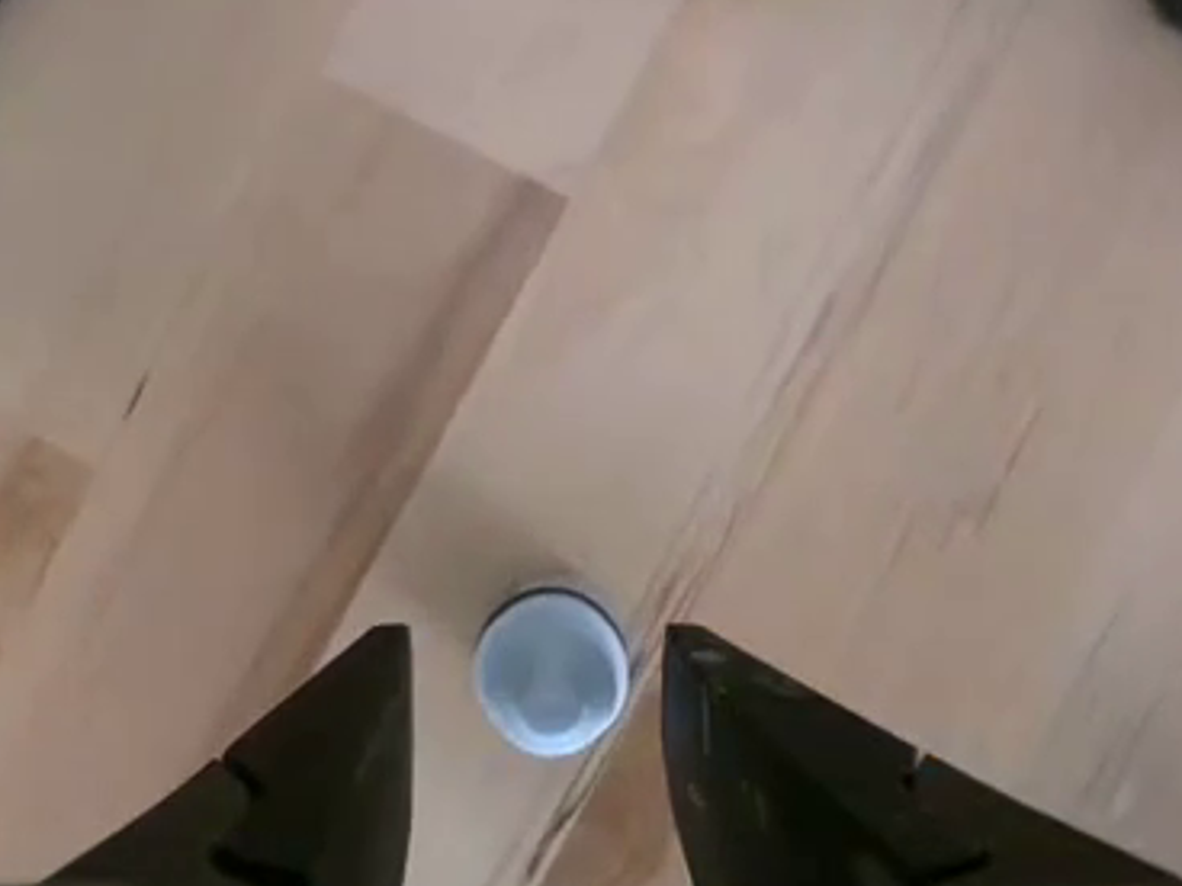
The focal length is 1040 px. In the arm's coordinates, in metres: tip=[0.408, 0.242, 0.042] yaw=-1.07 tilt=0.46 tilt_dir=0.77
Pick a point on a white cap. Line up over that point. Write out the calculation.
White cap: at (550, 672)
Where the gripper would land: (546, 655)
Error right in the picture ≈ 0.000 m
Error up in the picture ≈ -0.002 m
Picture right, in the arm's axes = (cos(yaw), sin(yaw)) = (cos(-1.07), sin(-1.07)) = (0.480, -0.877)
Picture up, in the arm's axes = (-sin(yaw), cos(yaw)) = (0.877, 0.480)
Move = error right × picture right + error up × picture up = 0.000 × (0.480, -0.877) + (-0.002) × (0.877, 0.480) = (-0.002, -0.001) m
Target = tip + move = (0.408, 0.242) + (-0.002, -0.001) = (0.406, 0.241) m
Length of the move = √((-0.002)² + (-0.001)²) = 0.002 m
Lined up already (within 0.02 m)? 0.002 < 0.02, so yes
